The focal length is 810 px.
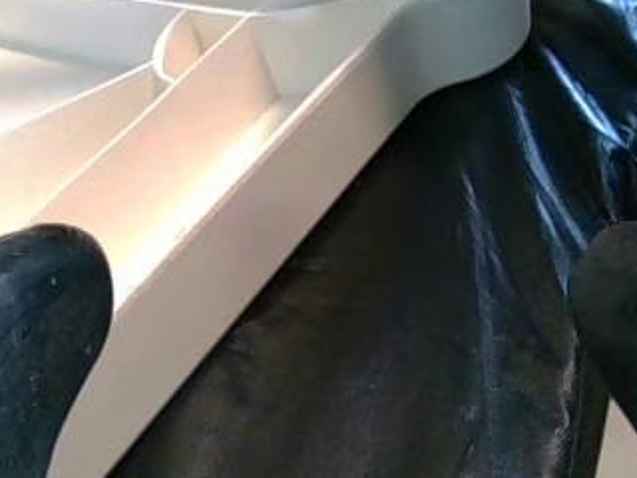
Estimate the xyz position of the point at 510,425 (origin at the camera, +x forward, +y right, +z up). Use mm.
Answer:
(170, 40, -38)

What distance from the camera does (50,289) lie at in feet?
0.266

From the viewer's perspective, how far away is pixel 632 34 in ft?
0.844

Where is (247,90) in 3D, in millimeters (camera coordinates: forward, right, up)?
(259, -23, 49)

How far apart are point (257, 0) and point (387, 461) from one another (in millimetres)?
185

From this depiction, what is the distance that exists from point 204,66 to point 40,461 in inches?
6.98

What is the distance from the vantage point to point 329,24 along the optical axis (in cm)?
24.6

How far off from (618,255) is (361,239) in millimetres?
124

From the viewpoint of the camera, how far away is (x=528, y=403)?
17.2cm

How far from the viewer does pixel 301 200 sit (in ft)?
0.717

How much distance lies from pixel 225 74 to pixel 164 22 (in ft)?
0.150

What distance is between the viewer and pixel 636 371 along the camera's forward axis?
0.092m

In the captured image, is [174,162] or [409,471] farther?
[174,162]

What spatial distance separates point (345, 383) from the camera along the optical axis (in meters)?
0.186

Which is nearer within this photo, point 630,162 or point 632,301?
point 632,301

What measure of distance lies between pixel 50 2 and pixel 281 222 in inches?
6.90

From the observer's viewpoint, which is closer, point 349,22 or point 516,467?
point 516,467

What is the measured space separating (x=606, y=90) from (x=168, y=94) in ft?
0.431

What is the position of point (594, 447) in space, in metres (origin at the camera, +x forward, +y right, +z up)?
(0.169, 0.057, -0.043)

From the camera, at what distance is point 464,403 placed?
17.4 centimetres

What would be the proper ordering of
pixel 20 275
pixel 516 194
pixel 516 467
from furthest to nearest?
pixel 516 194
pixel 516 467
pixel 20 275

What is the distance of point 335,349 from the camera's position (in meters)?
0.193

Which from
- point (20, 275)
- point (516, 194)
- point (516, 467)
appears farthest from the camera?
point (516, 194)
